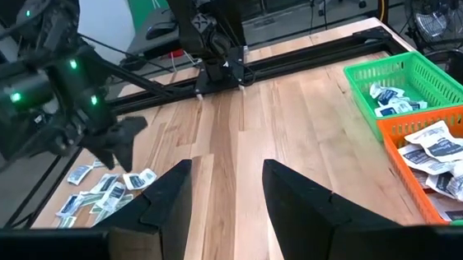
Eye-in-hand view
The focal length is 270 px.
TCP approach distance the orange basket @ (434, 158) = 17.5 centimeters
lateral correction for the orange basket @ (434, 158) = right by 25.2 centimeters
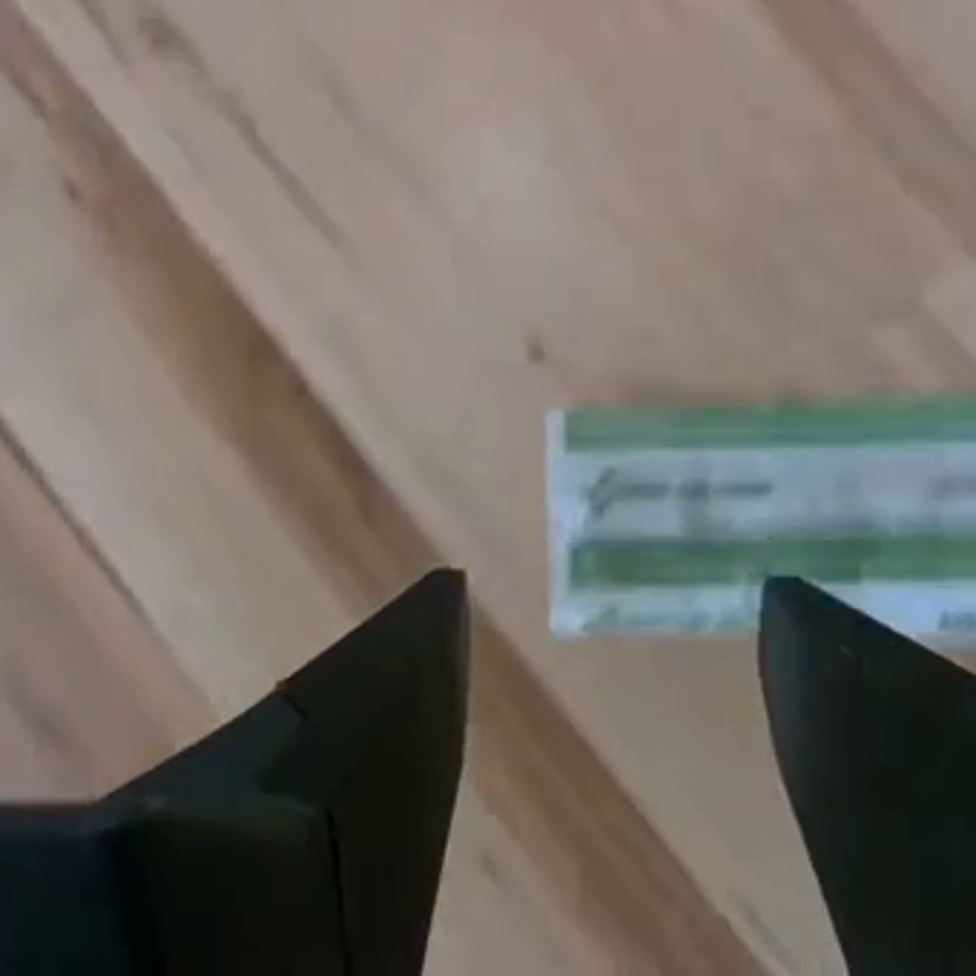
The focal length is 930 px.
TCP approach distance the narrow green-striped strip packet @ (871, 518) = 2.4 centimeters
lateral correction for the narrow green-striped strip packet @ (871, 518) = right by 3.5 centimeters
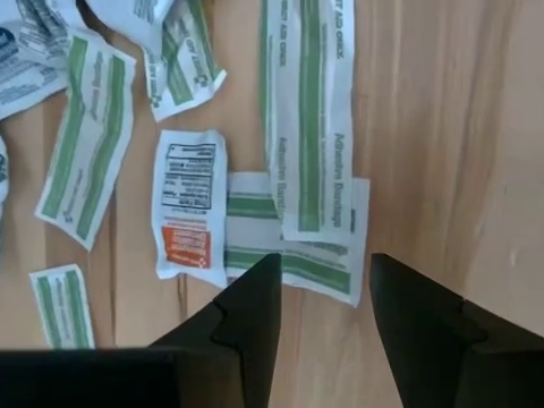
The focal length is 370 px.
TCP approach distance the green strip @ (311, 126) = 3.0 centimeters
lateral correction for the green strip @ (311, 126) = left by 0.5 centimeters
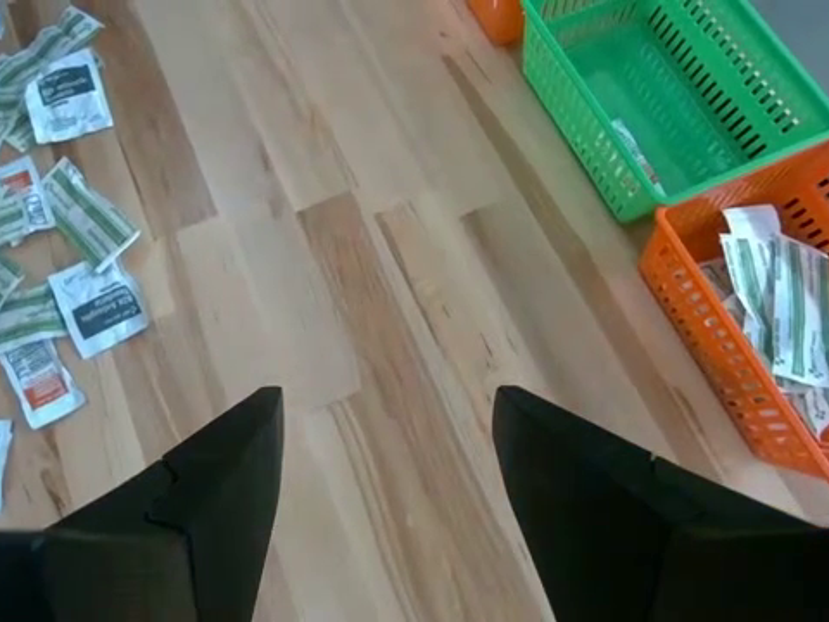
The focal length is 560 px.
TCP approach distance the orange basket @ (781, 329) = 16.5 centimeters
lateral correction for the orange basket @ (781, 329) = right by 21.1 centimeters
